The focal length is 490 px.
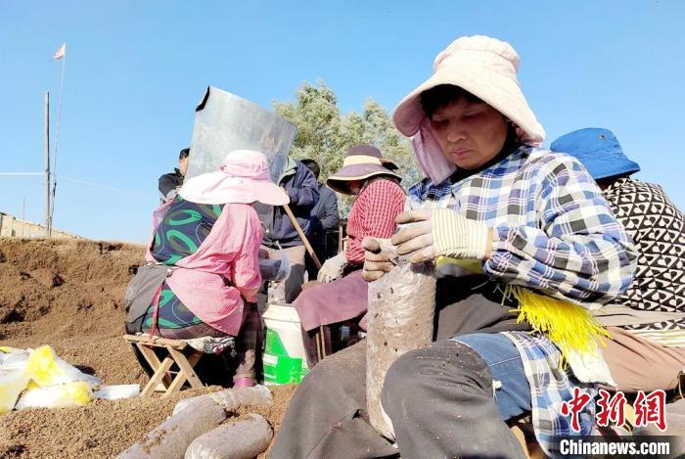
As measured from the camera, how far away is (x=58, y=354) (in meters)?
4.57

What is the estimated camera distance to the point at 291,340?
3.67 meters

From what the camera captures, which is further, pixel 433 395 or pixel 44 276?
pixel 44 276

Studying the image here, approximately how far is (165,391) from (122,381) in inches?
34.5

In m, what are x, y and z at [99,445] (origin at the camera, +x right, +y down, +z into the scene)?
(-1.25, 1.11, 2.52)

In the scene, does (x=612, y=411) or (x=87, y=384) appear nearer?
(x=612, y=411)

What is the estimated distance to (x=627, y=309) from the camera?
7.53 feet

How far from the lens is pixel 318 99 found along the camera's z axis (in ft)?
65.9

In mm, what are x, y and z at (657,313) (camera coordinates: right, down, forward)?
(1444, 386, 2258)

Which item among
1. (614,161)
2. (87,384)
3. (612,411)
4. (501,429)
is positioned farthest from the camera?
(87,384)

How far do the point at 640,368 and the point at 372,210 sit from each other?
1.88m

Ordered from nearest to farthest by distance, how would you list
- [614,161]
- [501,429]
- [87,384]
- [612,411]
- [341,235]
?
[501,429] < [612,411] < [614,161] < [87,384] < [341,235]

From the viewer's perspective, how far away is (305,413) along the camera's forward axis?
175 cm

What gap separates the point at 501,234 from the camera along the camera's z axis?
147cm

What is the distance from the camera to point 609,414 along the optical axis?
1646mm

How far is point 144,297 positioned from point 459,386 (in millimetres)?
2808

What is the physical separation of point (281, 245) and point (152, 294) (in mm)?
2494

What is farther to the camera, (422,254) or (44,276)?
(44,276)

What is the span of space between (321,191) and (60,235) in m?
8.62

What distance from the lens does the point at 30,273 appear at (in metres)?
7.88

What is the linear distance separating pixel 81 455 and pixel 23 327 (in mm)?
4827

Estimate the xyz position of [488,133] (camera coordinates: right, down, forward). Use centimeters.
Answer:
(54, -35, 182)

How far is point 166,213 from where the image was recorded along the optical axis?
373cm
